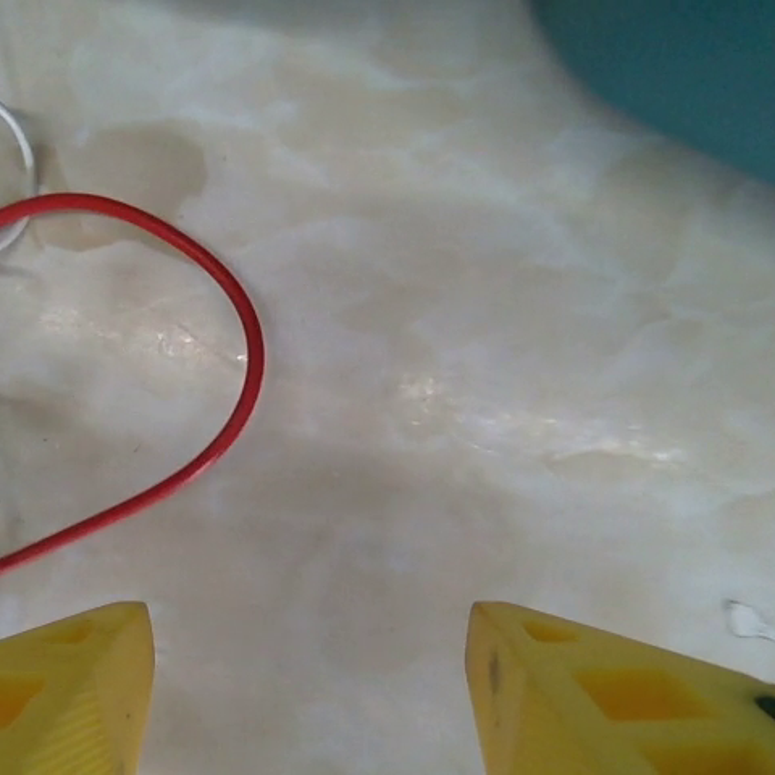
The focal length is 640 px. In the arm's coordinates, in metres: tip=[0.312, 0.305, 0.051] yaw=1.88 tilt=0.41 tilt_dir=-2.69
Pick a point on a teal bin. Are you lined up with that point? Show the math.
Teal bin: at (720, 73)
Going straight down, the gripper lands at: (321, 552)
Gap right in the image: about 0.061 m
Gap up in the image: about 0.082 m
Image right, in the arm's axes = (cos(yaw), sin(yaw)) = (cos(1.88), sin(1.88)) = (-0.304, 0.953)
Image up, in the arm's axes = (-sin(yaw), cos(yaw)) = (-0.953, -0.304)
Move = gap right * image right + gap up * image up = 0.061 * (-0.304, 0.953) + 0.082 * (-0.953, -0.304) = (-0.097, 0.033) m
New position = tip + move = (0.312, 0.305) + (-0.097, 0.033) = (0.215, 0.338) m
Distance to move = sqrt((-0.097)^2 + 0.033^2) = 0.102 m
Lined up (within 0.02 m)? 0.102 >= 0.02, so no
